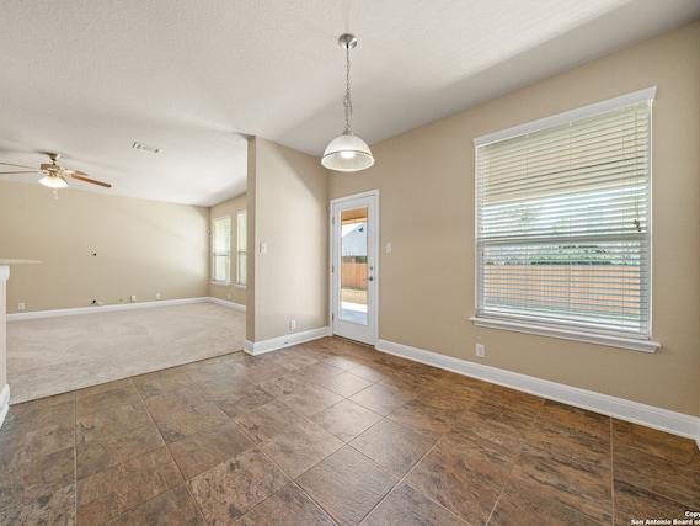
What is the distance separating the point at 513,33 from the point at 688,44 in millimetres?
1184

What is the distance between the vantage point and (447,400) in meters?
2.47

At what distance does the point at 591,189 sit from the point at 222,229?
7.82 m

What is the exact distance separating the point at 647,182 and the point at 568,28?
126 centimetres

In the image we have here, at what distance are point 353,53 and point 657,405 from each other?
350 cm

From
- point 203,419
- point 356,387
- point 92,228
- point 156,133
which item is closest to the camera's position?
point 203,419

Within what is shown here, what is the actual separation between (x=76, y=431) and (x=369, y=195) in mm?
3713

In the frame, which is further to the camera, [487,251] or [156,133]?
[156,133]

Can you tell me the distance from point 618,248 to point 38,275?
9210mm

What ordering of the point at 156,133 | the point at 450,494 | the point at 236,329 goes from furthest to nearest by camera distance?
1. the point at 236,329
2. the point at 156,133
3. the point at 450,494

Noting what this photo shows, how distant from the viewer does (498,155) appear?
283 centimetres

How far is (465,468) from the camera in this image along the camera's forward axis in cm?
169

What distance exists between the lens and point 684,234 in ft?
6.60

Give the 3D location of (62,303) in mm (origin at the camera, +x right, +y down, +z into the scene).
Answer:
(-6243, 877, 5864)

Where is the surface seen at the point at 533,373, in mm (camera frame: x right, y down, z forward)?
(1680, 1017, 2602)

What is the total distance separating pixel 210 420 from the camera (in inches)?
84.6

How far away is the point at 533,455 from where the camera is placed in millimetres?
1814

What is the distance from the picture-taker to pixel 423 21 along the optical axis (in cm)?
194

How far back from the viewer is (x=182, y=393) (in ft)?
8.44

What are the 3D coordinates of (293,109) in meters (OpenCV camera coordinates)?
(-0.62, -1.67, 3.01)

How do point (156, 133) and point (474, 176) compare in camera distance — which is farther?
point (156, 133)

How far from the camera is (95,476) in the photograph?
157 centimetres

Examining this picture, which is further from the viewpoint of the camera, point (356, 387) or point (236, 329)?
point (236, 329)
